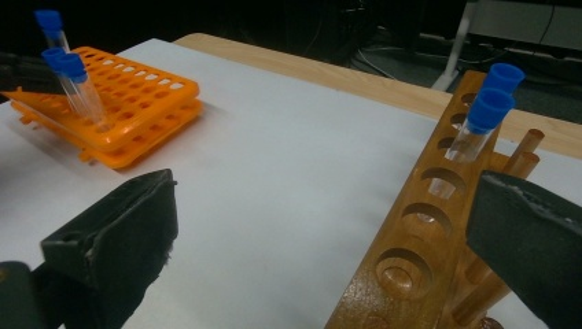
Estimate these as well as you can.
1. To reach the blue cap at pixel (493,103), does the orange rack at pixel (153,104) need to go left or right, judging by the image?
Right.
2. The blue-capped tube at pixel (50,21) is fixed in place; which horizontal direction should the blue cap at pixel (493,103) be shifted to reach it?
Left.
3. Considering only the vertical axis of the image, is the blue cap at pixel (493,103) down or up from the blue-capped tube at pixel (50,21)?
Down.
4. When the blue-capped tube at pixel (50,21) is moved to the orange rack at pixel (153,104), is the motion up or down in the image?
Down.
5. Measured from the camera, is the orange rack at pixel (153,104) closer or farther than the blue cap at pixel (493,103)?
Farther.
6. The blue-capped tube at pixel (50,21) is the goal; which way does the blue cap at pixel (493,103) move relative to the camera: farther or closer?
Farther.
